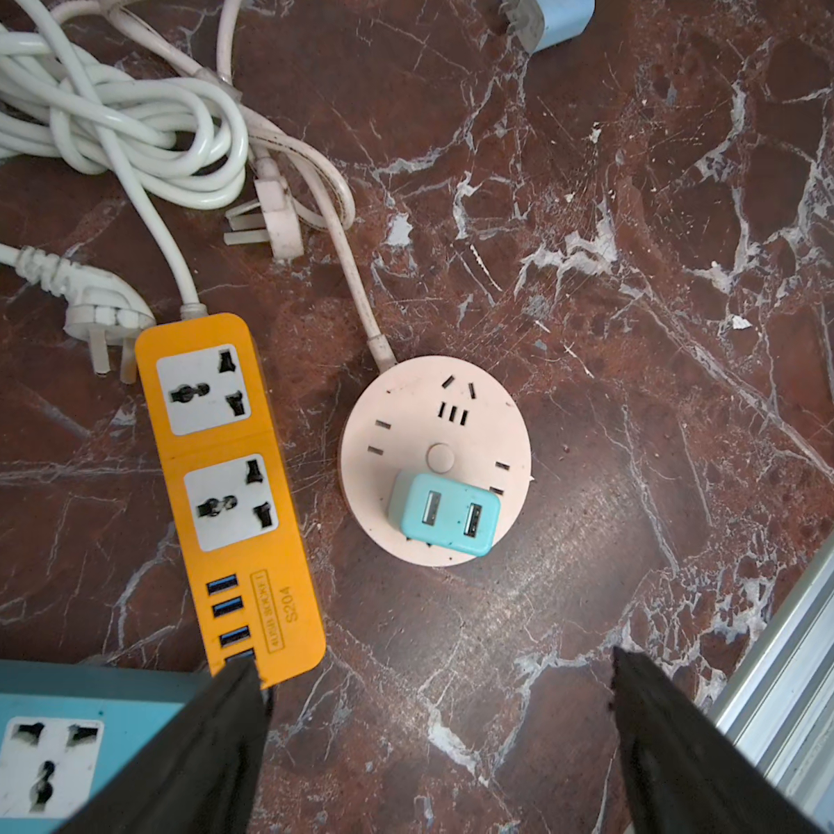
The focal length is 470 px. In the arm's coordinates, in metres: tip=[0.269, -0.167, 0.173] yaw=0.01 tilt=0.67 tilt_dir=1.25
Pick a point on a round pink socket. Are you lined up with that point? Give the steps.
Round pink socket: at (424, 411)
Where the gripper would land if lowered straight down: (363, 567)
Error right in the picture: about 0.027 m
Error up in the picture: about 0.075 m
Picture right, in the arm's axes = (cos(yaw), sin(yaw)) = (cos(0.01), sin(0.01)) = (1.000, 0.010)
Picture up, in the arm's axes = (-sin(yaw), cos(yaw)) = (-0.010, 1.000)
Move = error right * picture right + error up * picture up = 0.027 * (1.000, 0.010) + 0.075 * (-0.010, 1.000) = (0.026, 0.075) m
Goal = tip + move = (0.269, -0.167) + (0.026, 0.075) = (0.295, -0.092) m
Distance to move = sqrt(0.026^2 + 0.075^2) = 0.079 m
Lined up (within 0.02 m)? 0.079 >= 0.02, so no
